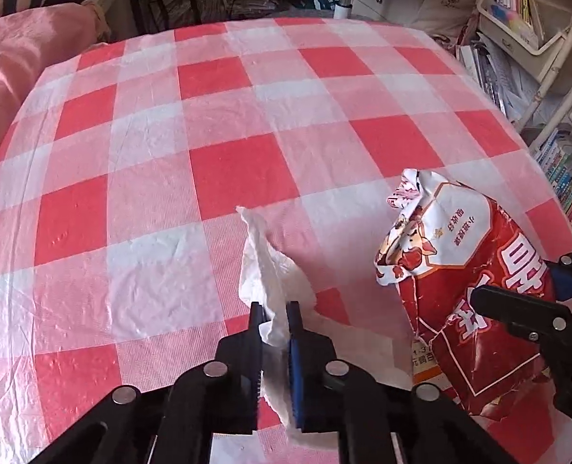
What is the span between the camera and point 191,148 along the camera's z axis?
177 millimetres

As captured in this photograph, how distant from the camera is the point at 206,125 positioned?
0.19 meters

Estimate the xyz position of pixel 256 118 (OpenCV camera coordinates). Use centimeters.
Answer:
(-2.0, -7.8, 19.3)

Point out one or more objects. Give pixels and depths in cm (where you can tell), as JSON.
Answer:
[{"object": "crumpled white tissue", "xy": [266, 255]}, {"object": "bag", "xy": [454, 261], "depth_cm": 11.6}, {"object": "red-and-white checked tablecloth", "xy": [157, 193], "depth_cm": 16.0}]

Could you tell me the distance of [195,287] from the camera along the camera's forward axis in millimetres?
137

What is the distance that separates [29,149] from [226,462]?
26.3 cm

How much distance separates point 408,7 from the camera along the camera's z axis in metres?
0.65

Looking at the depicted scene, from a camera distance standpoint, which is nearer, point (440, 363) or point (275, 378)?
point (275, 378)

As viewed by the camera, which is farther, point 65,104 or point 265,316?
point 65,104

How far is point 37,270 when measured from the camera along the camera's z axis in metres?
0.13

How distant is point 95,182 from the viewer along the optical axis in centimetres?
16.1

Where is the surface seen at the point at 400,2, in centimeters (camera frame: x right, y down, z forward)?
(37.6, -72.8, 67.4)

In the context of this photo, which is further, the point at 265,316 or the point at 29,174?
the point at 29,174

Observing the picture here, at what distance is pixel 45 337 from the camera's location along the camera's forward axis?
11.2 cm

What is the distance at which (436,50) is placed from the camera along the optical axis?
276 mm

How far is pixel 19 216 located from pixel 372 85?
29.4 centimetres

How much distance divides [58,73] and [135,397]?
34.2cm

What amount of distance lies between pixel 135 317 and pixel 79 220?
0.242 ft
